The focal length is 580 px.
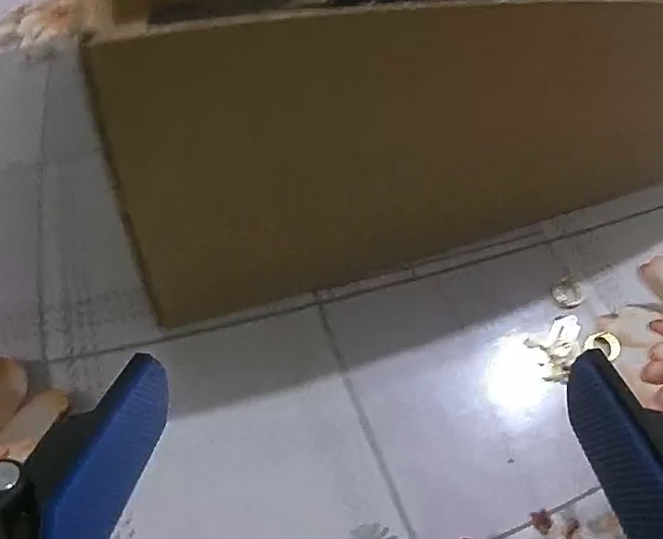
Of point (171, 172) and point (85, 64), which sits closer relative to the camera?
point (85, 64)

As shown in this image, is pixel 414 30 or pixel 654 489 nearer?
pixel 654 489

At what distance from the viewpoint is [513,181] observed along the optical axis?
0.631 ft

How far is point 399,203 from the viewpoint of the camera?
0.178m

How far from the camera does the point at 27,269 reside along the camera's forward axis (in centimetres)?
19.8

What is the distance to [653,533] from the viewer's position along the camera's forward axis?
0.070 metres

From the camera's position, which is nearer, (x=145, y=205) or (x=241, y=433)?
(x=145, y=205)

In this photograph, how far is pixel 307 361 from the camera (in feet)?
0.623

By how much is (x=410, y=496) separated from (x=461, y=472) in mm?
19

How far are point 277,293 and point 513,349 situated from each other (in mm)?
86

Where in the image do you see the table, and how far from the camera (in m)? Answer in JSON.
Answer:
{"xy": [11, 214], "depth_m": 0.211}

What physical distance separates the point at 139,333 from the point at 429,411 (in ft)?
0.330

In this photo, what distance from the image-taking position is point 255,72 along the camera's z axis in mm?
116

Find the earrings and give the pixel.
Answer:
[571, 340]

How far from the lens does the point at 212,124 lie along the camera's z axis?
125 millimetres

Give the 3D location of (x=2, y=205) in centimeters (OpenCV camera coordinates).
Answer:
(-14.0, -2.4, 21.3)

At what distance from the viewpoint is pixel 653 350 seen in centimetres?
19.9

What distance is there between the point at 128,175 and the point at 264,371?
0.276 feet

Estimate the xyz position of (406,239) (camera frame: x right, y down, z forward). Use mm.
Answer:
(26, -10, 198)
